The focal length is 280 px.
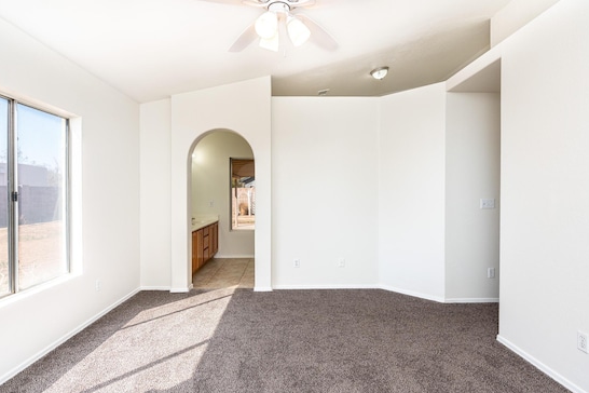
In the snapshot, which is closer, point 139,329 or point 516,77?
point 516,77

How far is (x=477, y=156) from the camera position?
130 inches

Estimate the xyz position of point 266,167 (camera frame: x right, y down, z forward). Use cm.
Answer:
(-37, -38, 373)

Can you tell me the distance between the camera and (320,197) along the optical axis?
391cm

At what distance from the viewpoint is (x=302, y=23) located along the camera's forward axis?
1937 mm

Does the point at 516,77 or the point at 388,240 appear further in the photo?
the point at 388,240

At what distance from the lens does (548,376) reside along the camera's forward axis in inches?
78.2

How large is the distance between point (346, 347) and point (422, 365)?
58cm

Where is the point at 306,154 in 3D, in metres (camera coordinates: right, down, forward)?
(0.17, -0.58, 3.90)

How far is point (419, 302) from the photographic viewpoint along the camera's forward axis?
3.37 metres

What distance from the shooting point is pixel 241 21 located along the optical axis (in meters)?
2.38

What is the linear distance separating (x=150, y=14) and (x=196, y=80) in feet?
4.27

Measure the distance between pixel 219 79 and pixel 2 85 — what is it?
204cm

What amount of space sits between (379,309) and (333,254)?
96cm

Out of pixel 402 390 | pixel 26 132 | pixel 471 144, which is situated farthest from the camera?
pixel 471 144

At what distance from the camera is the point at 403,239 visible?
12.1 ft

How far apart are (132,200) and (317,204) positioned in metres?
2.47

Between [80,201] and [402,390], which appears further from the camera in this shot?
[80,201]

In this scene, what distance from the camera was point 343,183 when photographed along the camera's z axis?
3.91 m

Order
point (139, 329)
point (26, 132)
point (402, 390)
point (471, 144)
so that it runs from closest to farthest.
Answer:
point (402, 390) < point (26, 132) < point (139, 329) < point (471, 144)

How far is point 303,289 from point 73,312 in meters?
2.54

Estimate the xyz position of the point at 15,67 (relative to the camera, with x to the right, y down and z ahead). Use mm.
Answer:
(-2039, -943, 2017)

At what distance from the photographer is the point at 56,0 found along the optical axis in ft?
5.89
